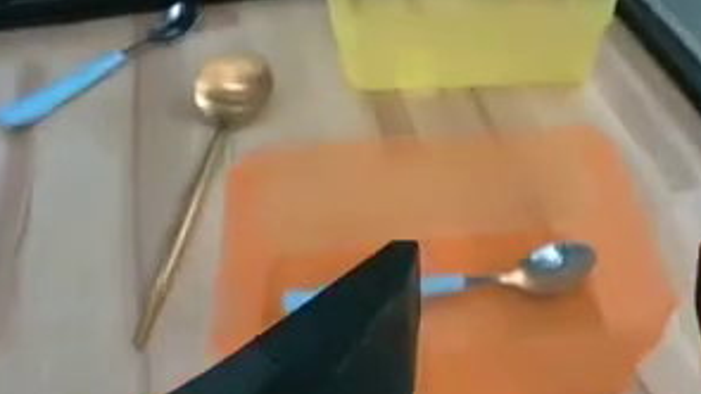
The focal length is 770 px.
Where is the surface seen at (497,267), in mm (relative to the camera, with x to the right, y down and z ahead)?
(79, 37, 406)

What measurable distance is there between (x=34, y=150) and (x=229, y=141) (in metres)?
0.111

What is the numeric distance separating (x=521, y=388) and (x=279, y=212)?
150 mm

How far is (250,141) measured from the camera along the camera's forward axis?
0.492m

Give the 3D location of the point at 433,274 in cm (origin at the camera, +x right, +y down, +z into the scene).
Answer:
(4.5, 4.0, 40.7)

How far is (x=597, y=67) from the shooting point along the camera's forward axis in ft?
1.716

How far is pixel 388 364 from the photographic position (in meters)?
0.087

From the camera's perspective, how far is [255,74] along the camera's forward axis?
0.498 metres

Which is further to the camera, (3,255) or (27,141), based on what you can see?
(27,141)

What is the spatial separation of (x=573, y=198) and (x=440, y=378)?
0.148m

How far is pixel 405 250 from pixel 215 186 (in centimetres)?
37.2

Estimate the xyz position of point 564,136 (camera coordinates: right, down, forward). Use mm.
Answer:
(108, -31, 380)

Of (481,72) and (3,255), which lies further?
(481,72)

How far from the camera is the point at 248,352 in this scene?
0.250 feet

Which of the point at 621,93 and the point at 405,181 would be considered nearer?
the point at 405,181

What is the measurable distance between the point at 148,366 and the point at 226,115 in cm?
17.1

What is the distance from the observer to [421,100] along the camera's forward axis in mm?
508

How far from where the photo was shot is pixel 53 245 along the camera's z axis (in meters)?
0.442

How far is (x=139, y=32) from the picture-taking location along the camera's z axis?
0.583m

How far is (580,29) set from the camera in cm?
47.6

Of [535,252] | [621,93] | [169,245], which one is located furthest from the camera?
[621,93]

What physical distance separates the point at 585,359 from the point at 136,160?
295 mm

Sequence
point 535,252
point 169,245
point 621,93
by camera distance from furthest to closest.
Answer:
1. point 621,93
2. point 169,245
3. point 535,252
